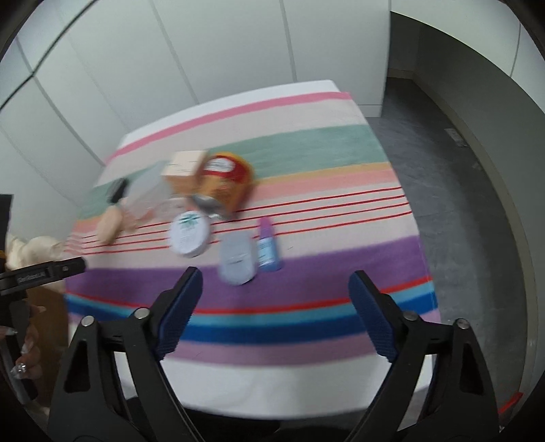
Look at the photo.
For my depth test, please say which of the surface at (375,116) and the surface at (259,329) is the farther object. Tell me briefly. Probably the surface at (375,116).
Work out how far the surface at (390,68) is from the surface at (173,215). Tell me briefly. I'd say 169.9cm.
Can you tell how far the surface at (378,243) is from the camera? Tell me briefly. I'd estimate 20.0cm.
Estimate the camera's range to the surface at (390,68). Tell me briefly. It's 109.3cm away.
Nearer to camera: the surface at (173,215), or the surface at (276,140)? Tell me briefly. The closer one is the surface at (173,215).
depth of the surface at (321,126)
Tell me briefly. Its depth is about 30.0cm.
What is the direct line distance between the surface at (321,126) and the surface at (259,329)? Tell me briefly. Around 28.9cm, point to point.
